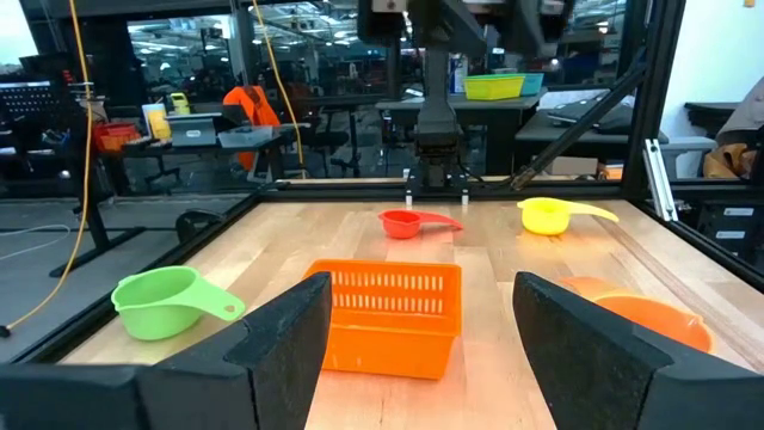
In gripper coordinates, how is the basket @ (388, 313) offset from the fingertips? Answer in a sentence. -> Reaching the basket means the fingers travel 8mm to the left, 177mm down and 252mm forward.
